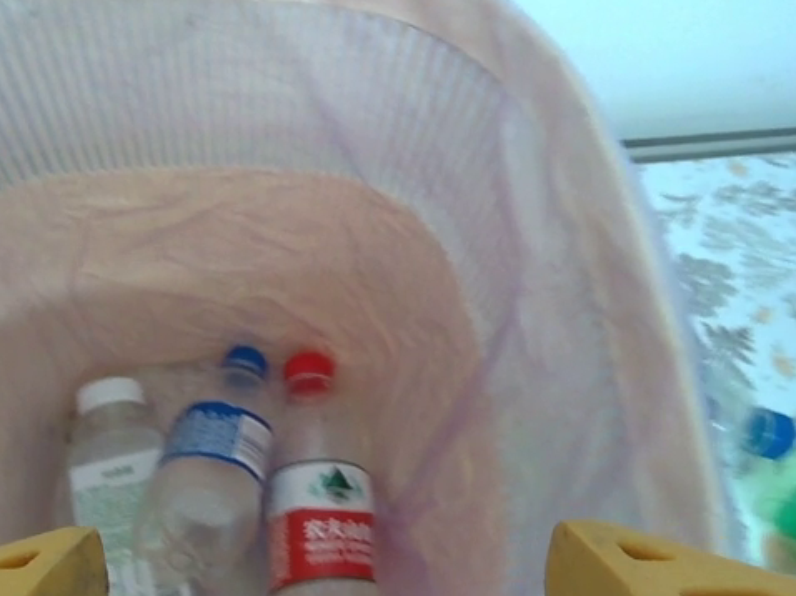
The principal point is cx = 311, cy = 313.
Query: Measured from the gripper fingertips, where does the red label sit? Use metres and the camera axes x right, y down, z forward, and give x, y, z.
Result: [-0.001, 0.084, 0.242]
